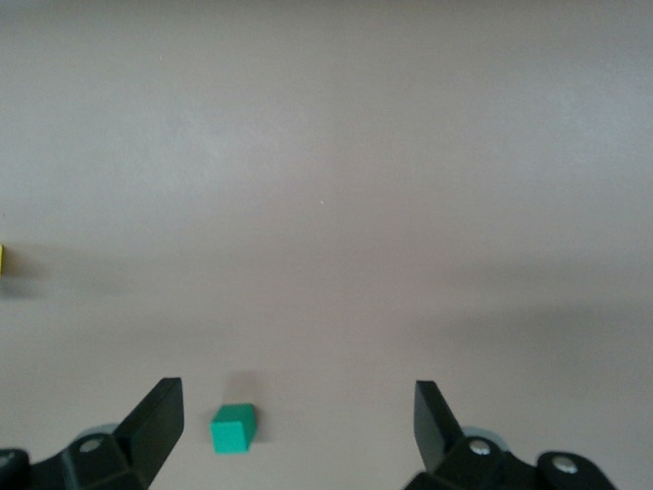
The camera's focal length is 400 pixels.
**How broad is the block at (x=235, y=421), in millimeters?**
~66 mm.

